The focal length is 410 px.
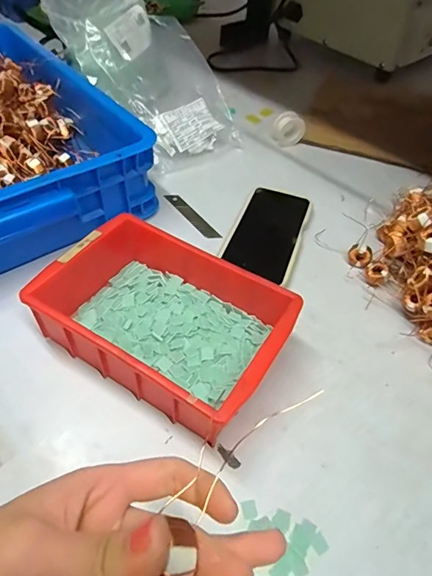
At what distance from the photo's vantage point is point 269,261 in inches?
17.69

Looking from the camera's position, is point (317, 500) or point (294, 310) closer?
point (317, 500)

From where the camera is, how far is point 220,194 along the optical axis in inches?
23.23

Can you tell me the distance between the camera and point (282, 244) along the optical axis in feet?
1.520

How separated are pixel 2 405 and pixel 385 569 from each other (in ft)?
0.997

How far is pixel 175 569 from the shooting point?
142 millimetres

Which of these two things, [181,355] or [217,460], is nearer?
[217,460]

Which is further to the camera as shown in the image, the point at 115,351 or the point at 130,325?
the point at 130,325

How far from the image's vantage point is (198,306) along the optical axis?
15.54 inches

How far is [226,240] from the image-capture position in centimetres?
46.8

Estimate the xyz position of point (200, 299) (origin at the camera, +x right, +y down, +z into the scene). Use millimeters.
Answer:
(-15, 11, 399)

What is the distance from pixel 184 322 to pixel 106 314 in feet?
0.239

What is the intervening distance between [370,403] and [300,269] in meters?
0.157

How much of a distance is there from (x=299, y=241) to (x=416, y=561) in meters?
0.311

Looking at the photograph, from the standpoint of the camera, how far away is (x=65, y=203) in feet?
1.310

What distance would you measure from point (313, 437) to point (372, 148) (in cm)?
47.1

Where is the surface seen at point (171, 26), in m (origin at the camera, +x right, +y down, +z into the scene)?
(-0.065, -0.384, 0.604)

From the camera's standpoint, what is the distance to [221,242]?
1.547ft

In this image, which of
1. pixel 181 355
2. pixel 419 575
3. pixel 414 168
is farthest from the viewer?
pixel 414 168

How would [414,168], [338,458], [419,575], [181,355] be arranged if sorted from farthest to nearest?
[414,168], [181,355], [338,458], [419,575]

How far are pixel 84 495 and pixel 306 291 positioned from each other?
30.0cm

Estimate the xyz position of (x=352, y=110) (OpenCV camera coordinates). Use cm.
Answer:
(23.2, -30.1, 69.9)

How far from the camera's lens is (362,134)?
0.652 metres
